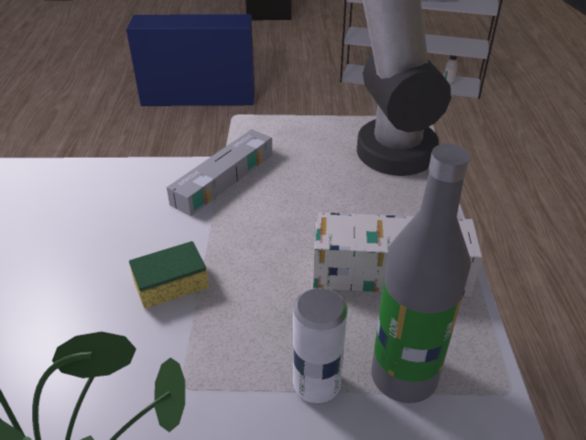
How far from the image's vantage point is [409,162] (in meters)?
0.937

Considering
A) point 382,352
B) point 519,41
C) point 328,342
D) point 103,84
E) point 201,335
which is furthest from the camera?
point 519,41

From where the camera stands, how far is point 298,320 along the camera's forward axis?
56.6cm

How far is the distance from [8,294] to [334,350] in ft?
1.470

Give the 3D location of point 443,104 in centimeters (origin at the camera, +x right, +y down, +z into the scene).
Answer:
(22.8, -17.4, 89.4)

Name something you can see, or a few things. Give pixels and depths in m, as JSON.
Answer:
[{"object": "bottle", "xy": [423, 286], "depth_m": 0.525}, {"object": "box", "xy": [219, 172], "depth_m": 0.903}]

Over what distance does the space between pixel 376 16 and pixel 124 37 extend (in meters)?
2.584

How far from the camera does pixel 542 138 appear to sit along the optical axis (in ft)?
7.752

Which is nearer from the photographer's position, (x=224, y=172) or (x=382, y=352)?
(x=382, y=352)

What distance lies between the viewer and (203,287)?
0.766 m

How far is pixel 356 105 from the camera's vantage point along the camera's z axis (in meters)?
2.559

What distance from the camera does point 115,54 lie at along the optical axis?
2940 millimetres

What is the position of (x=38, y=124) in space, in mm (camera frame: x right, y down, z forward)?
(-1053, -397, 2446)

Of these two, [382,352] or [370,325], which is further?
[370,325]

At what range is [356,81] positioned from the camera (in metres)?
2.714

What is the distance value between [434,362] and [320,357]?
119 mm

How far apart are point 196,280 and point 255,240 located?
0.403 ft

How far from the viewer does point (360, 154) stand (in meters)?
0.981
